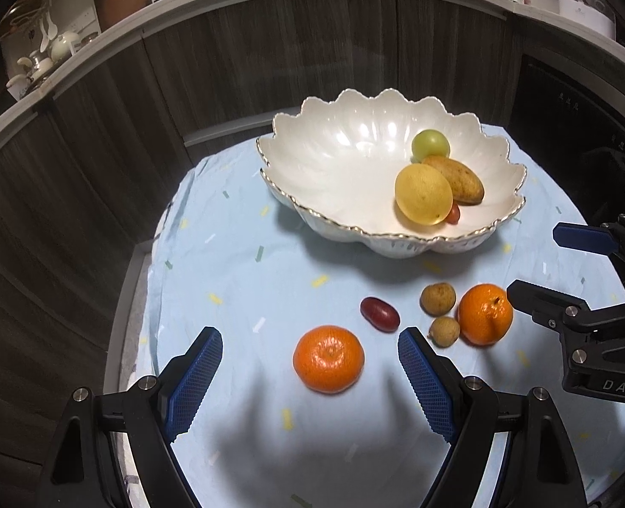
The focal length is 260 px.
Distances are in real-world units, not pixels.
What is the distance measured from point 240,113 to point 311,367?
62.9 centimetres

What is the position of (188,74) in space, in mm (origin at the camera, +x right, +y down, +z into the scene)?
(-290, -427, 457)

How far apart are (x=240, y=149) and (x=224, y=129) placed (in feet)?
1.002

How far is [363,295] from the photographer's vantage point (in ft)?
0.677

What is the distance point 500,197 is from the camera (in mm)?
210

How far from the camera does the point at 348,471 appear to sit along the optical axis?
0.410ft

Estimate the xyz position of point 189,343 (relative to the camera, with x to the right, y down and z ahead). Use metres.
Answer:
(-0.102, 0.074, 0.190)

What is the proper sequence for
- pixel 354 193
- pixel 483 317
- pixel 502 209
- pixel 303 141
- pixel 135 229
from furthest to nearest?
pixel 135 229 → pixel 303 141 → pixel 354 193 → pixel 502 209 → pixel 483 317

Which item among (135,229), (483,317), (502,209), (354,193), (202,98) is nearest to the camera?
(483,317)

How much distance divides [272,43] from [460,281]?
1.949 feet

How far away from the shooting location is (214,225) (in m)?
0.270

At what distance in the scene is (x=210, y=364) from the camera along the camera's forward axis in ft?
0.306

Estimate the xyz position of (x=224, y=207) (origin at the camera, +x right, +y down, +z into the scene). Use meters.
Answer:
(-0.102, -0.054, 0.287)

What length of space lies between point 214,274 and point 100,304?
2.290 feet

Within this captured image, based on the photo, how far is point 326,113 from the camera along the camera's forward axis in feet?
1.040

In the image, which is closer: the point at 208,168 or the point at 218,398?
the point at 218,398

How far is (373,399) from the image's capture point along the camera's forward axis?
6.11 inches

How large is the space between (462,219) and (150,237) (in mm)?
981

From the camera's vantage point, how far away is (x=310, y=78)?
1.726ft

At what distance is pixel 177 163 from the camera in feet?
2.119

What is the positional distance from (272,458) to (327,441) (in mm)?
40

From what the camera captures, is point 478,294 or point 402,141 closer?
point 478,294

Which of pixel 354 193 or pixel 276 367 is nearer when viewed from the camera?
pixel 276 367
